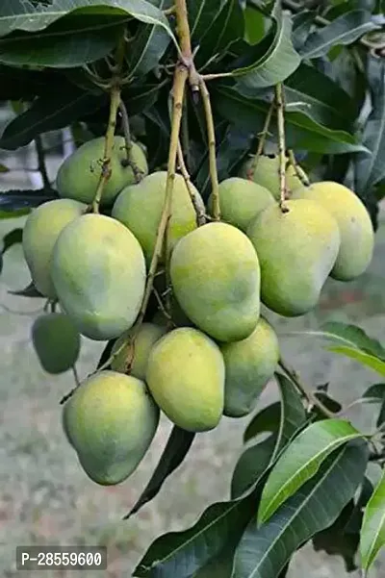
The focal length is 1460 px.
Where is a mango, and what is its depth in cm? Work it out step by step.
Pixel: (99, 275)
Endpoints: (89, 213), (109, 339)
Span in the image = sqrt((109 - 89)^2 + (339 - 213)^2) = 128 px
Physical span ≈ 9.9 cm
Depth = focal length * physical span / span in the image = 1460 * 9.9 / 128 = 112.9 cm
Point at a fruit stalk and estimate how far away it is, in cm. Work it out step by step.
Pixel: (211, 149)
Endpoints: (201, 78), (218, 220)
Span in the image = sqrt((218 - 201)^2 + (220 - 78)^2) = 143 px
Physical span ≈ 11.8 cm
Depth = focal length * physical span / span in the image = 1460 * 11.8 / 143 = 120.5 cm
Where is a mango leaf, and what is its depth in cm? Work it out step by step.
Pixel: (302, 462)
Endpoints: (258, 520), (342, 419)
Span in the image = sqrt((342 - 258)^2 + (520 - 419)^2) = 131 px
Physical span ≈ 11.6 cm
Depth = focal length * physical span / span in the image = 1460 * 11.6 / 131 = 129.3 cm
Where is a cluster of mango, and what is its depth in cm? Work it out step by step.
Pixel: (199, 298)
Endpoints: (49, 370), (341, 186)
Span in the image = sqrt((341 - 49)^2 + (370 - 186)^2) = 345 px
Physical span ≈ 28.0 cm
Depth = focal length * physical span / span in the image = 1460 * 28.0 / 345 = 118.5 cm
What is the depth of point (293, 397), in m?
1.519
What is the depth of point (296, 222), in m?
1.198
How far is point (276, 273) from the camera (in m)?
1.191
